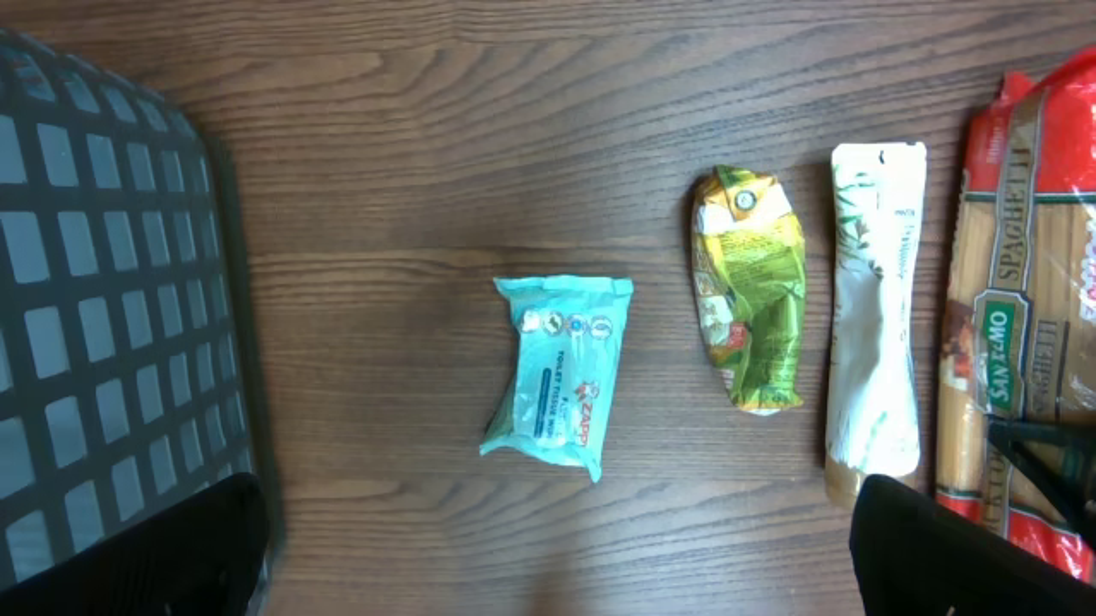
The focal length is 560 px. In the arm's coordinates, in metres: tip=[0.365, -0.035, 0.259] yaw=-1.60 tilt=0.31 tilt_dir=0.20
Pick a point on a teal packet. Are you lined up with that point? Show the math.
Teal packet: at (569, 308)
Where the gripper would land: (577, 303)
Offset right in the picture ≈ -0.005 m
Offset up in the picture ≈ -0.004 m
Picture right, in the arm's axes = (cos(yaw), sin(yaw)) = (cos(-1.60), sin(-1.60)) = (-0.029, -1.000)
Picture up, in the arm's axes = (-sin(yaw), cos(yaw)) = (1.000, -0.029)
Move = offset right × picture right + offset up × picture up = -0.005 × (-0.029, -1.000) + (-0.004) × (1.000, -0.029) = (-0.004, 0.005) m
Goal = tip + move = (0.365, -0.035) + (-0.004, 0.005) = (0.361, -0.030) m
Length of the move = √((-0.004)² + 0.005²) = 0.006 m
Lined up (within 0.02 m)? 0.006 < 0.02, so yes
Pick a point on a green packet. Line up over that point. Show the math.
Green packet: at (747, 233)
Where the gripper would land: (577, 303)
Offset right in the picture ≈ 0.090 m
Offset up in the picture ≈ 0.045 m
Picture right, in the arm's axes = (cos(yaw), sin(yaw)) = (cos(-1.60), sin(-1.60)) = (-0.029, -1.000)
Picture up, in the arm's axes = (-sin(yaw), cos(yaw)) = (1.000, -0.029)
Move = offset right × picture right + offset up × picture up = 0.090 × (-0.029, -1.000) + 0.045 × (1.000, -0.029) = (0.042, -0.091) m
Goal = tip + move = (0.365, -0.035) + (0.042, -0.091) = (0.407, -0.126) m
Length of the move = √(0.042² + (-0.091)²) = 0.100 m
Lined up before the move (within 0.02 m)? 0.100 ≥ 0.02, so no
